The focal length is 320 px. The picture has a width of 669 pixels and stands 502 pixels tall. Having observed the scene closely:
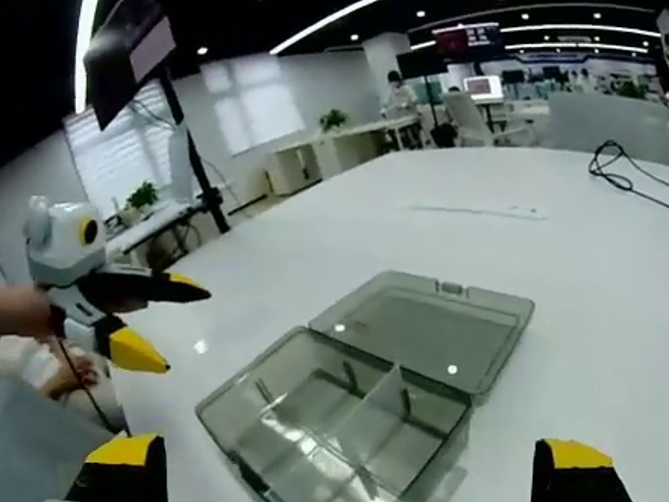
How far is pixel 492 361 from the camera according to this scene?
19.5 cm

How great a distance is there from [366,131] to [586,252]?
140.10 inches

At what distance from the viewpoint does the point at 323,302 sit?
38.0cm

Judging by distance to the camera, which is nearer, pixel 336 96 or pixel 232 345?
pixel 232 345

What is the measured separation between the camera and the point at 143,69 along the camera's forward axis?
703 millimetres

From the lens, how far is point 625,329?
7.47 inches

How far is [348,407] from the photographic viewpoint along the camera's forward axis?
8.89 inches

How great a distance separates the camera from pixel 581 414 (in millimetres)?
148

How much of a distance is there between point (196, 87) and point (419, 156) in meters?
4.758

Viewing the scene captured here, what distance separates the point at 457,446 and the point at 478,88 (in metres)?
2.860

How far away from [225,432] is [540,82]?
6889 mm

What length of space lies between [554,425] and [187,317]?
1.600ft

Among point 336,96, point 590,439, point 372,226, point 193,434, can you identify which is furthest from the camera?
point 336,96

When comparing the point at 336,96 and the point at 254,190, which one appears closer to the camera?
the point at 254,190

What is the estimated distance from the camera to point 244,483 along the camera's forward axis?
18.2cm

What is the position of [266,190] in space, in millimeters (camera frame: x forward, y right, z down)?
(5267, -1140, -1036)

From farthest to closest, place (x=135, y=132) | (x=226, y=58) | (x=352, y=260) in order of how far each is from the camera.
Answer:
1. (x=226, y=58)
2. (x=135, y=132)
3. (x=352, y=260)

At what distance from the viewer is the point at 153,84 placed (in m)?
4.016

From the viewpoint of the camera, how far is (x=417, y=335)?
0.804ft

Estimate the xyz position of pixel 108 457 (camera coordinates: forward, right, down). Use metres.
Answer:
(0.064, -0.071, 0.058)

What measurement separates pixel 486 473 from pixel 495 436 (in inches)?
1.14

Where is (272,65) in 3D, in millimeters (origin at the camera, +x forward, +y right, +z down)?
(5016, -1124, -3353)

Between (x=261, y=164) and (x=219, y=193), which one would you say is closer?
(x=219, y=193)
